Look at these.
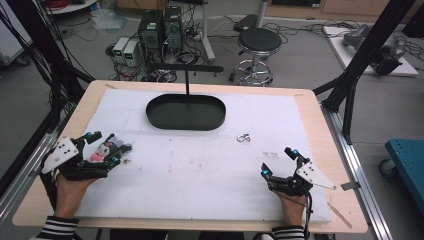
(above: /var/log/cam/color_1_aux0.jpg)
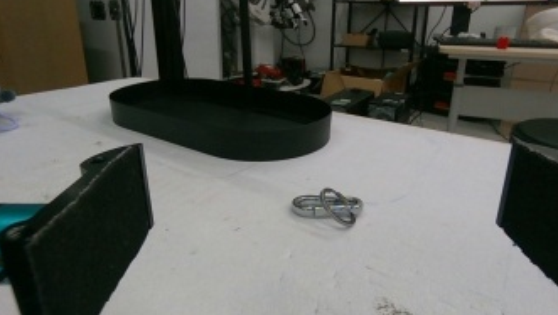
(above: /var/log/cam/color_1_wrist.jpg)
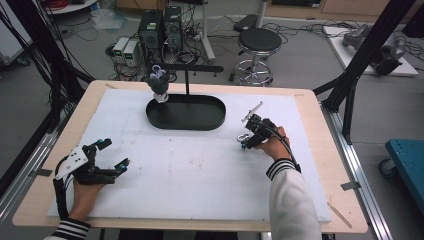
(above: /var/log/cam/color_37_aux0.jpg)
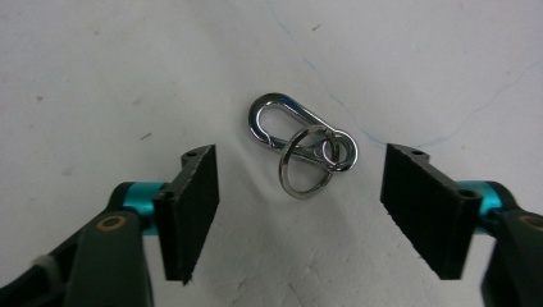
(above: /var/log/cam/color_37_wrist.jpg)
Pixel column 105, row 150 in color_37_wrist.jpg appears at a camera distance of 0.1 m.
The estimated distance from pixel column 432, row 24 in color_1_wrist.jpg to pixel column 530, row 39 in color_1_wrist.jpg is 1.8 m.
